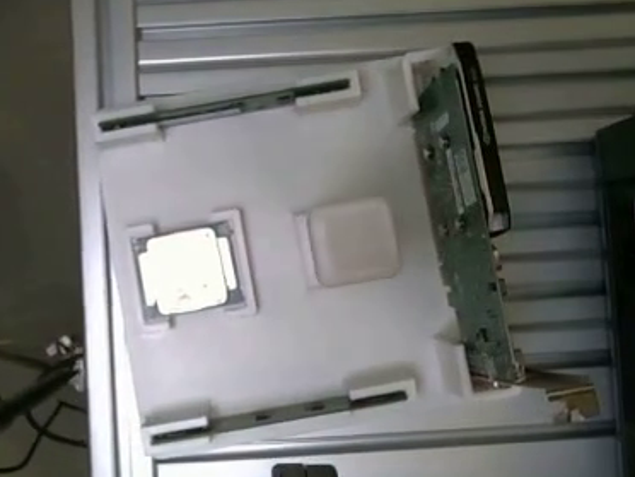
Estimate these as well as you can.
For the log: distance between the white holder @ (291,346) and the processor chip @ (185,272)? No need to be exact.

7 cm

The point at (0,385) and the processor chip @ (185,272): which one is nearer to the camera?

the processor chip @ (185,272)

If you stretched a string from the point at (600,115) straight to the point at (171,214), how long would it be? No need to be exact.

25 cm

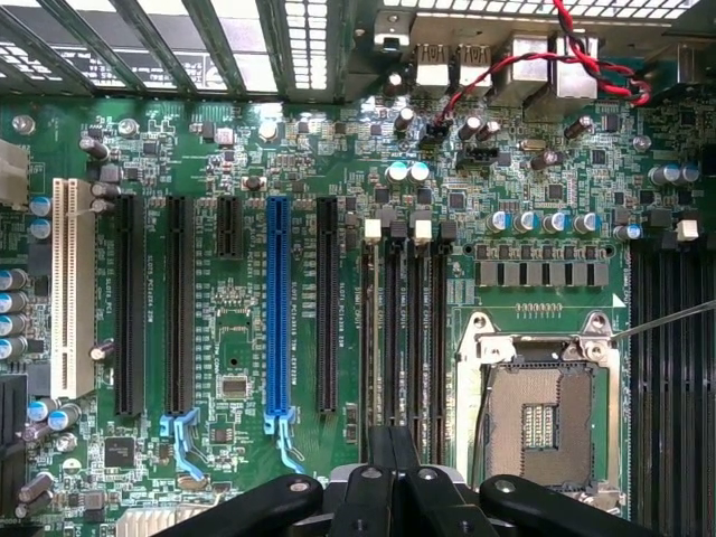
For the log: distance between the point at (303,414) and the square socket @ (538,420)? No need to be exact.

11 cm

If you stretched a string from the point at (665,377) straight to the point at (48,187), how long would it be? No need to be exact.

28 cm

